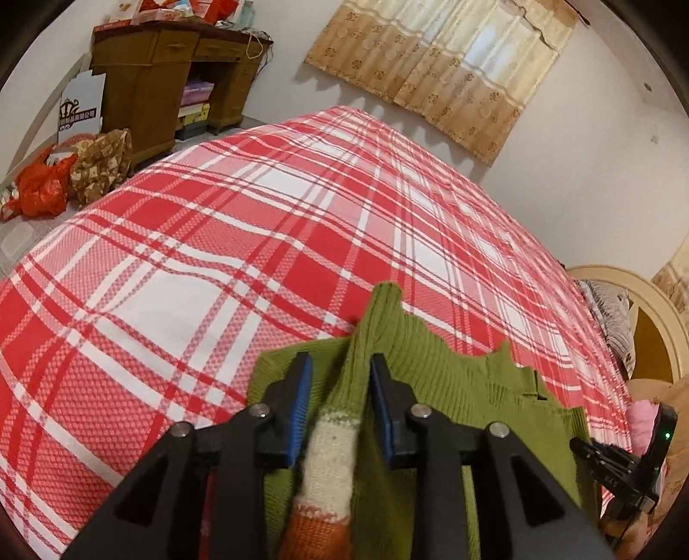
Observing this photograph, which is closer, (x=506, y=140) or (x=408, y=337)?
(x=408, y=337)

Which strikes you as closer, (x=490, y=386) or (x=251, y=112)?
(x=490, y=386)

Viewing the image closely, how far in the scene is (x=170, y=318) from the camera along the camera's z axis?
0.095 meters

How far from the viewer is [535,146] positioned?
1.274 meters

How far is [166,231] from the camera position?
12.7 cm

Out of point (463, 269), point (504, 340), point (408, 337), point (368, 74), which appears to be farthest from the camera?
point (368, 74)

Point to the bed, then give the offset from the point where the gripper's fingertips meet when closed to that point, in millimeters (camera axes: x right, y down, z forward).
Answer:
[215, 259], offset (-63, -52, -2)

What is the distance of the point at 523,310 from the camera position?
31.0 centimetres

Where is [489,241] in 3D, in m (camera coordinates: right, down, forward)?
(0.289, -0.098, 0.432)

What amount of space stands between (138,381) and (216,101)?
6.020 ft

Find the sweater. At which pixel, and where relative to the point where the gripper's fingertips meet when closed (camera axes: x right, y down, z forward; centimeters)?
(474,388), offset (9.5, 3.1, 2.6)

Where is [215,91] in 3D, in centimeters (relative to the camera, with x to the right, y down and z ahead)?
(-75.5, -126.2, 118.1)

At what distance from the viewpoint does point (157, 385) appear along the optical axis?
77 mm

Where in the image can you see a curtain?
(452, 65)

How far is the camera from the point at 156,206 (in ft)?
0.453

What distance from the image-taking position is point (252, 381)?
9.7cm

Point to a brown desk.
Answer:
(172, 65)

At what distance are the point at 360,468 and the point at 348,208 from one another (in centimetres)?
20.5

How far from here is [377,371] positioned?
0.101 m

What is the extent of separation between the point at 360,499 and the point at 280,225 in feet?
0.537

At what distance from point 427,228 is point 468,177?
1.707 m

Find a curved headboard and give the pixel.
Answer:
(637, 310)
